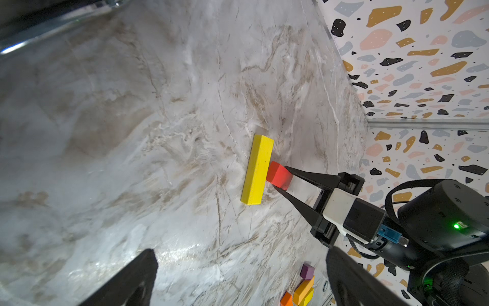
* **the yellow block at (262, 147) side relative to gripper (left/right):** right
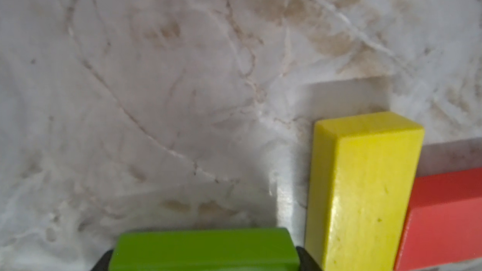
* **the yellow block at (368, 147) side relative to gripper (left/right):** right
